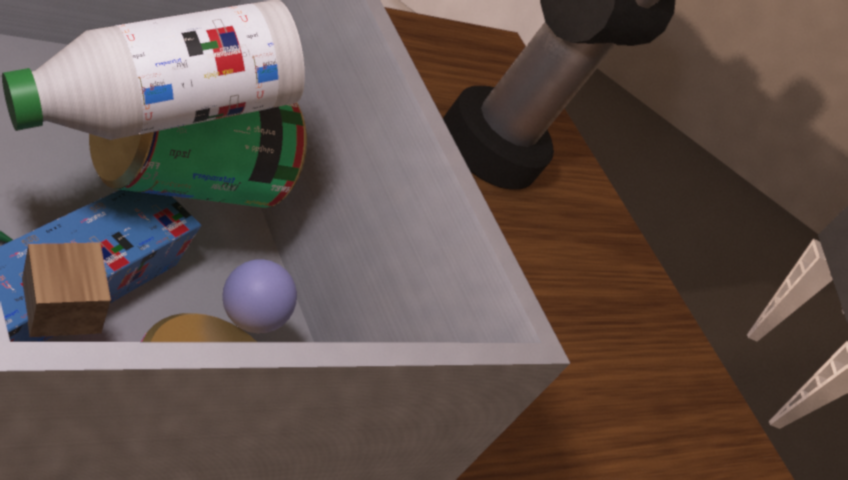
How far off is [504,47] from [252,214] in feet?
1.44

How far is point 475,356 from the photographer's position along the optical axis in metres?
0.61

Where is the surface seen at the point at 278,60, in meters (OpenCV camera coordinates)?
(-0.077, -0.095, 0.667)

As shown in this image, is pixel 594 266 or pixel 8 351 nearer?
pixel 8 351

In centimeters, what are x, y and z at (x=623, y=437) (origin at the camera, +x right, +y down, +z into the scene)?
(14.4, 14.2, 90.9)

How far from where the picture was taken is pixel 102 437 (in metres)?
0.52

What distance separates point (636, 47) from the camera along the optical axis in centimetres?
320.6

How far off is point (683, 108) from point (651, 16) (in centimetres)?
235.1

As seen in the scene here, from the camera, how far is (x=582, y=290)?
39.59 inches

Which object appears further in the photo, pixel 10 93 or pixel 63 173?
pixel 63 173

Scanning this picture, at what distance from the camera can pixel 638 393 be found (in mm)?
954

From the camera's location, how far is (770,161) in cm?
324.6

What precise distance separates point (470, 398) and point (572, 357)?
32.2 centimetres

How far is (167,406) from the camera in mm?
525

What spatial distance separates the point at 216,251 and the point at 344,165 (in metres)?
0.10

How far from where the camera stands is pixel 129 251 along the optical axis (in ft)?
2.34

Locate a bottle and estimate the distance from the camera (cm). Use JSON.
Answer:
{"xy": [164, 73], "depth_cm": 64.2}
